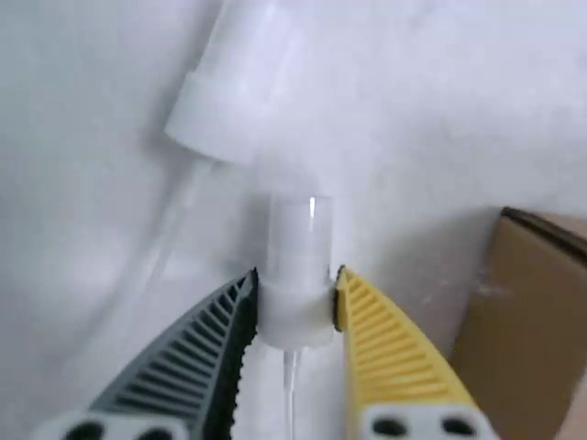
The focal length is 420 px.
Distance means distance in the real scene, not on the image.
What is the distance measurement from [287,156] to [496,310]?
0.262ft

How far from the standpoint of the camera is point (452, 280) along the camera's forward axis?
14.7 centimetres

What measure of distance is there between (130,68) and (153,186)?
0.035 metres

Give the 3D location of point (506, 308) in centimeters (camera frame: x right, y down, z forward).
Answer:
(6.5, 2.7, 12.3)

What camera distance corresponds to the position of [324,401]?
155 mm

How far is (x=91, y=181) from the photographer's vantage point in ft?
0.432

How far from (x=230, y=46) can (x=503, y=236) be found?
0.328 feet

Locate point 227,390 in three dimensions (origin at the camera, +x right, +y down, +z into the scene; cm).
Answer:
(-1.3, 3.9, 9.4)

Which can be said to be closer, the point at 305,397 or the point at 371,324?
the point at 371,324

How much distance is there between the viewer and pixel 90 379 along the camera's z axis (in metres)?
0.158

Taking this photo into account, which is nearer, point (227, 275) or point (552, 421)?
point (552, 421)

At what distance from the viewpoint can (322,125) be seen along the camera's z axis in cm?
12.6

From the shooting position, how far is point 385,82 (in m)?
0.122

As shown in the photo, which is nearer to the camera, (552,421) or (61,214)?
(552,421)

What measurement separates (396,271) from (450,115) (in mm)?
55

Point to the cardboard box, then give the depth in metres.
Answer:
(542, 311), 0.107 metres

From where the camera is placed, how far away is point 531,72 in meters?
0.121

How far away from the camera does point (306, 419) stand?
159 millimetres
